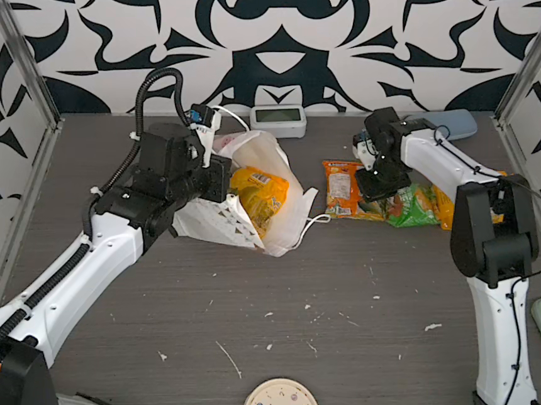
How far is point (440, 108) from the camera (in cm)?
127.7
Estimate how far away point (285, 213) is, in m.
0.96
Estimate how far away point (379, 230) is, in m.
1.02
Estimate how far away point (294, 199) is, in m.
0.94
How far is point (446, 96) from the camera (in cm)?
124.5
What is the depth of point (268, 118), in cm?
129.5
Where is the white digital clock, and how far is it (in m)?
(283, 118), 1.294 m
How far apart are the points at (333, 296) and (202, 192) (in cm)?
37.4
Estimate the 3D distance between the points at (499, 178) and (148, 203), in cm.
46.3
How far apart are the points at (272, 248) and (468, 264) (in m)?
0.36
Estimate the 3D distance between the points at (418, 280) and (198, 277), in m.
0.44
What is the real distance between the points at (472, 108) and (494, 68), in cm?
11.0
